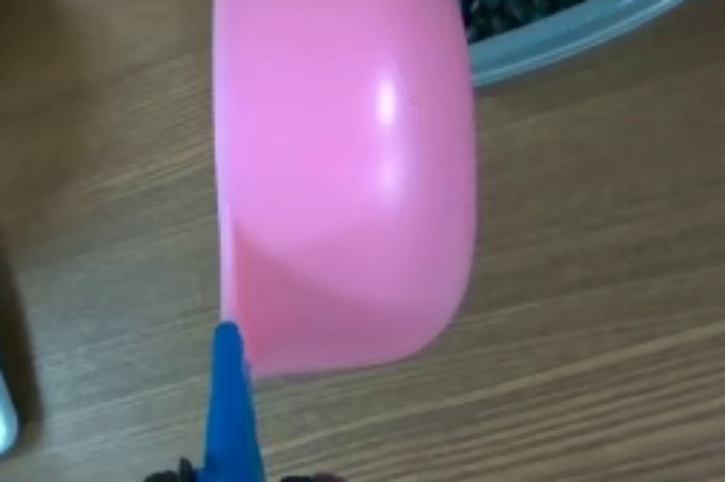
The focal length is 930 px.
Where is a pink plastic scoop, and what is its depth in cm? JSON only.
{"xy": [348, 133], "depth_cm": 11.2}
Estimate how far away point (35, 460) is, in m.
0.401
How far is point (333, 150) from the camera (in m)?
0.112
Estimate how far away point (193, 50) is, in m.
0.410
